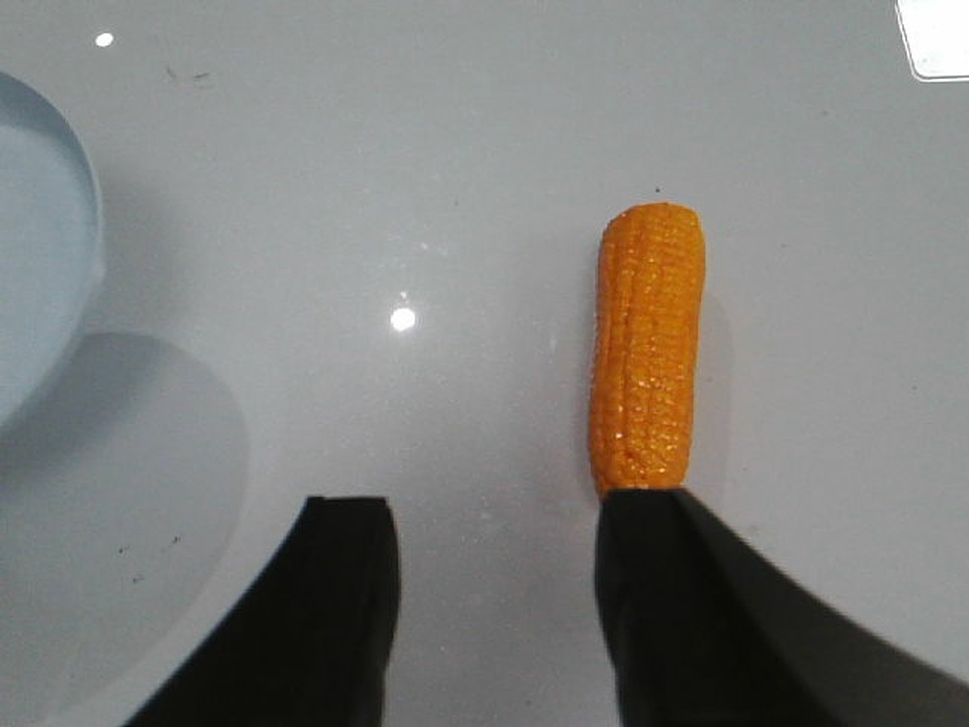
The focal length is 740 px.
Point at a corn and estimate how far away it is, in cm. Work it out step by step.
Pixel: (651, 256)
Edges: (595, 347), (695, 353)
Apparent size = sqrt((695 - 595)**2 + (353 - 347)**2) = 100 px
Actual size ~ 3.7 cm
Distance from the camera = focal length * actual size / apparent size = 740 * 3.7 / 100 = 27.4 cm
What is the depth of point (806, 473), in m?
0.29
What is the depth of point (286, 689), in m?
0.07
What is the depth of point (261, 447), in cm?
32.5
